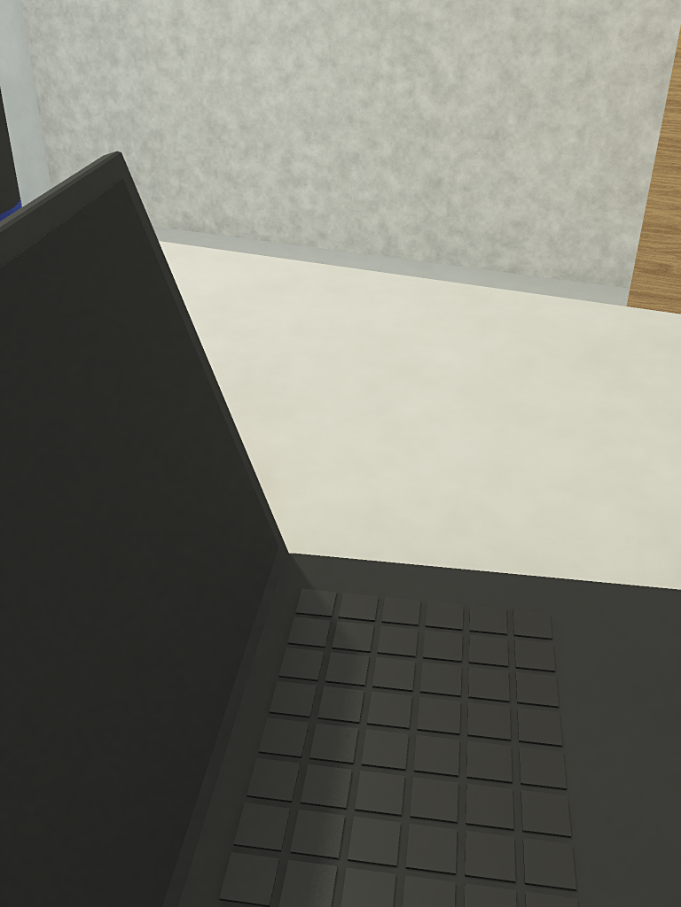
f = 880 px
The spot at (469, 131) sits 330.0 cm from the camera.
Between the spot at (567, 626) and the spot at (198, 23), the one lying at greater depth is the spot at (198, 23).
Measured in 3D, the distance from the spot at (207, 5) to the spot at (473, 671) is 360.2 cm.
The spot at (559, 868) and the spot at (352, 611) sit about 13.8 cm from each other.
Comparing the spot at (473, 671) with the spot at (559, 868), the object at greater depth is the spot at (473, 671).
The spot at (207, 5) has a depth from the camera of 340.7 cm.
